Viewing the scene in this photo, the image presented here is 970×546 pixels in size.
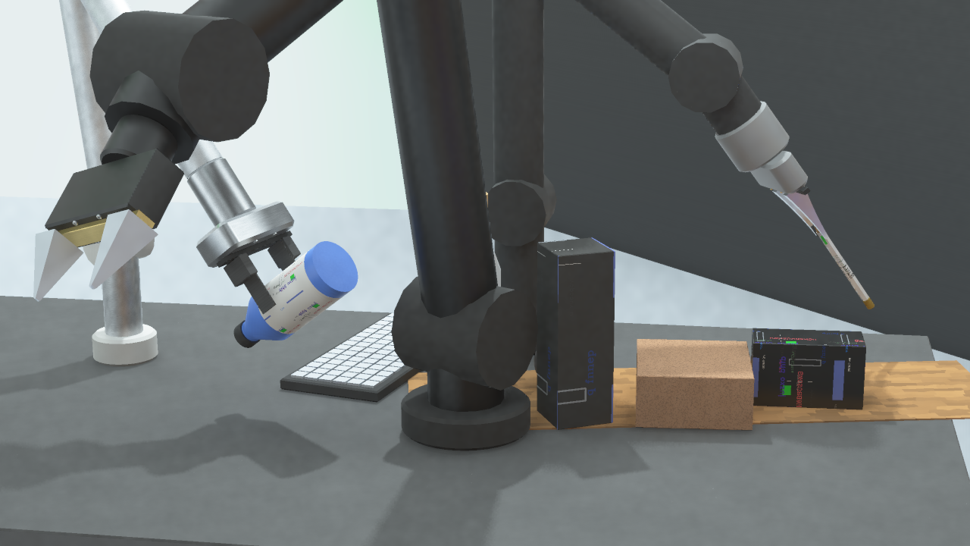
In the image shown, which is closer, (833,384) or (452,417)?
(452,417)

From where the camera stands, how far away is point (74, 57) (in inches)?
78.76

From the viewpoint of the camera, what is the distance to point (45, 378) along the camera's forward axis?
2.02 m

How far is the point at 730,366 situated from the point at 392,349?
45.0cm

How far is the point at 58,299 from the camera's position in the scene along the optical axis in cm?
235.7

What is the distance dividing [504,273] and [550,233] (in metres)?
4.25

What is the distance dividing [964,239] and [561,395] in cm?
320.6

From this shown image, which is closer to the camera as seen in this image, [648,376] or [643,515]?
[643,515]

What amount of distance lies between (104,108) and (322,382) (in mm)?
557

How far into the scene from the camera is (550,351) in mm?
1824

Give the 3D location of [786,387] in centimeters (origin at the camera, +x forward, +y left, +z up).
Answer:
(188.7, -34.8, -13.2)

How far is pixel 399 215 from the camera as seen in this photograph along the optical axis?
665.0 cm

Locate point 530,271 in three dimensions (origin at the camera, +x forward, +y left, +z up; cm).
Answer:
(208.4, -5.8, 0.2)

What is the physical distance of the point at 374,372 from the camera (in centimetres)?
197.7

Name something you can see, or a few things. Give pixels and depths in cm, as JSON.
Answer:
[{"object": "box", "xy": [694, 384], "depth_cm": 181.3}]

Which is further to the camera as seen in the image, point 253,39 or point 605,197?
point 605,197

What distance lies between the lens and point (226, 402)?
1928 mm

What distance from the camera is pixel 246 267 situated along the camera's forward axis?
1.81 meters
